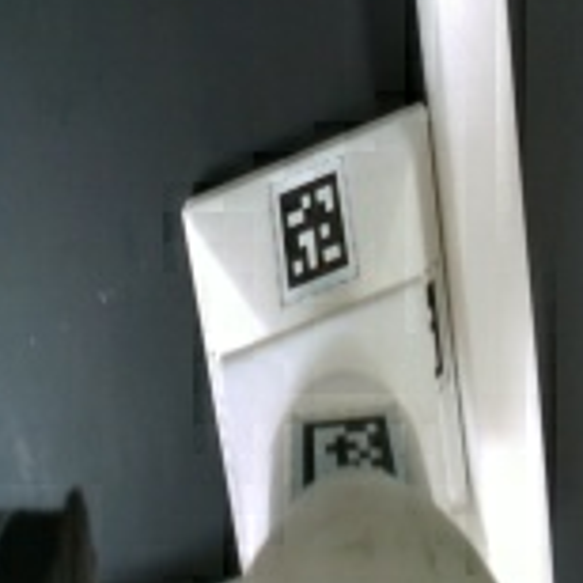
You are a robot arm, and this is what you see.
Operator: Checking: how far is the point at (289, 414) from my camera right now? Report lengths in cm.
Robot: 15.5 cm
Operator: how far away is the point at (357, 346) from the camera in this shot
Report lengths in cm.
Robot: 15.4 cm
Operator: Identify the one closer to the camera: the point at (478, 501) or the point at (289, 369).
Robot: the point at (289, 369)
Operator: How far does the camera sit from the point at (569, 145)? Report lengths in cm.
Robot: 20.8 cm
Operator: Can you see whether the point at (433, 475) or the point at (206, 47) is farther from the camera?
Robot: the point at (206, 47)
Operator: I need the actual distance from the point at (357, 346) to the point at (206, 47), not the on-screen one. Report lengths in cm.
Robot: 8.7 cm
